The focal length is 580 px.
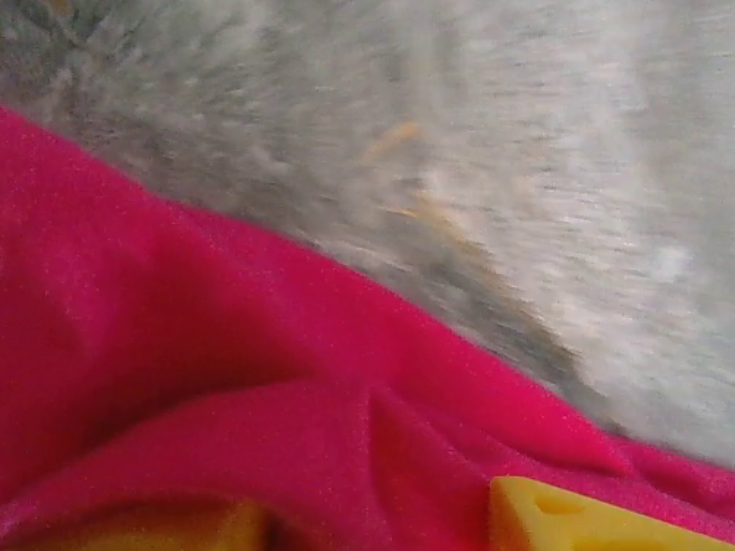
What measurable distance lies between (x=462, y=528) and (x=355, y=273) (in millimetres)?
46

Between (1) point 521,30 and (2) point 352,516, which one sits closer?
(2) point 352,516

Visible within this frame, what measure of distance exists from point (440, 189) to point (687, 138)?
6.8 cm

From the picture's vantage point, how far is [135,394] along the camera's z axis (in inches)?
3.13

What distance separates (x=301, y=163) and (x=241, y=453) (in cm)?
4.4

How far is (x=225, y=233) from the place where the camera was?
0.086 meters

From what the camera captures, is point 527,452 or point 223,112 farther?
point 527,452

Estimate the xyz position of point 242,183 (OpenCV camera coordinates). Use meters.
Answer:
(-0.019, -0.014, 0.086)

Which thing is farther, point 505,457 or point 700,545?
point 505,457

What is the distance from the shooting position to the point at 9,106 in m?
0.069

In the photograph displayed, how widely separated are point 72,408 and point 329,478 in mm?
35

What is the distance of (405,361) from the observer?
0.363ft

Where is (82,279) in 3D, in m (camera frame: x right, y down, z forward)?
(-0.035, 0.000, 0.071)

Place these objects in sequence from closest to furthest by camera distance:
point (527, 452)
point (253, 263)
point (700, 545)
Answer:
point (700, 545) < point (253, 263) < point (527, 452)

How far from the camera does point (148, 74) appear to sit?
7.4 cm

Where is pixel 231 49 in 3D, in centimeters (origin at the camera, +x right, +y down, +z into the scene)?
(-1.8, -3.0, 7.8)

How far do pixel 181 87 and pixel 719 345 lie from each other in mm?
182

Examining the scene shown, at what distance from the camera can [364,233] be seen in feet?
0.330

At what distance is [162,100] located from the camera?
7.6 centimetres

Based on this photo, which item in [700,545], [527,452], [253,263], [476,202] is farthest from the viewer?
[527,452]

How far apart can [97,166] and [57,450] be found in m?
0.038

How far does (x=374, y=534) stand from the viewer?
0.076 metres

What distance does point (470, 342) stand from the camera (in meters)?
0.125
